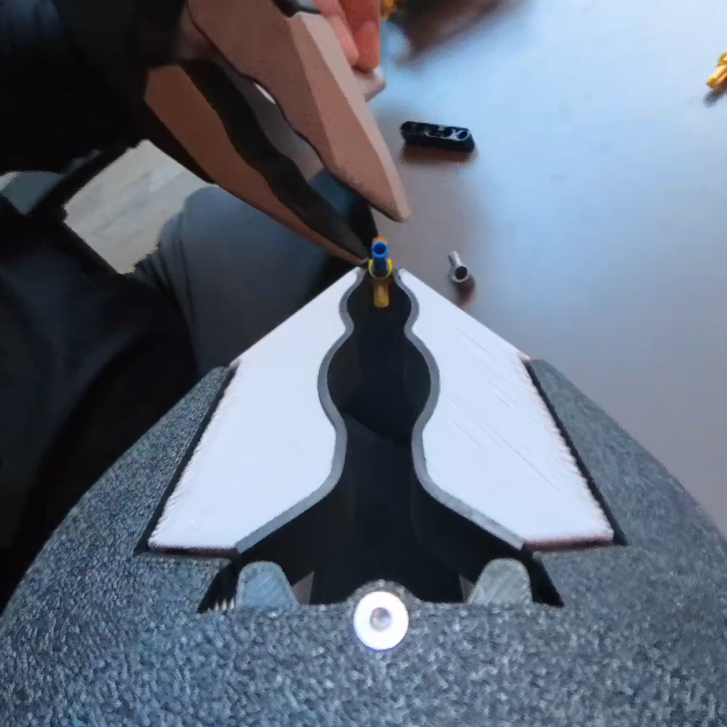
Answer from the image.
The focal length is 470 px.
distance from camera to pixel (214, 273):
412 millimetres
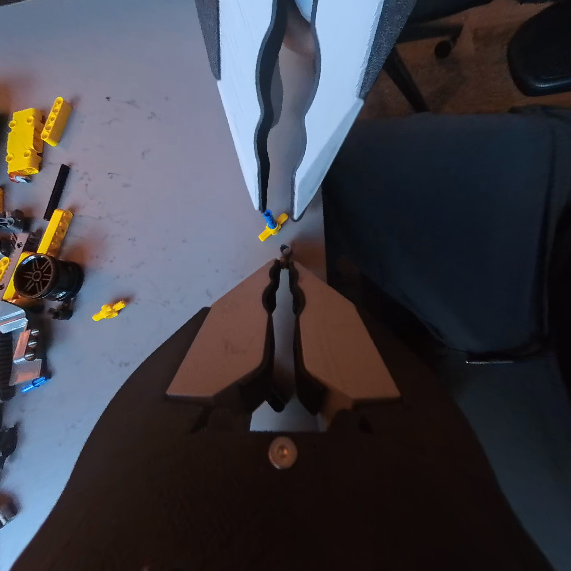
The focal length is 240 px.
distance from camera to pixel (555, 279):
205 millimetres
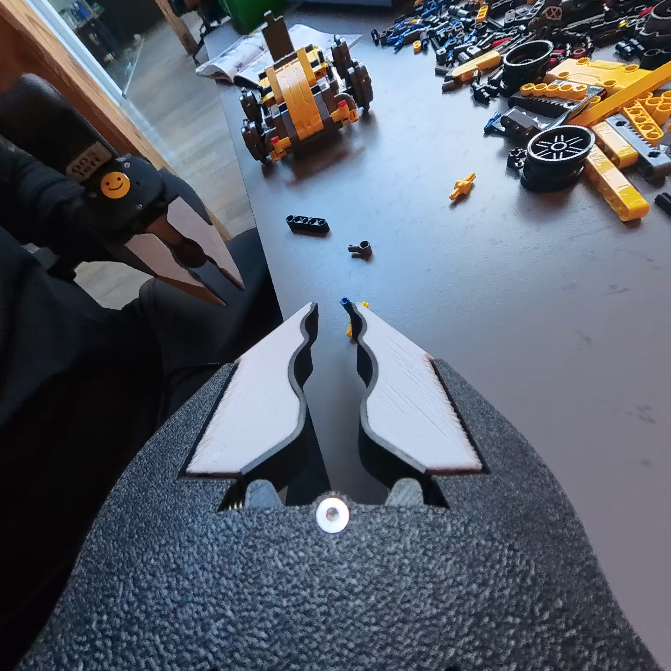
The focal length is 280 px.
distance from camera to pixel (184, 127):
2637 millimetres
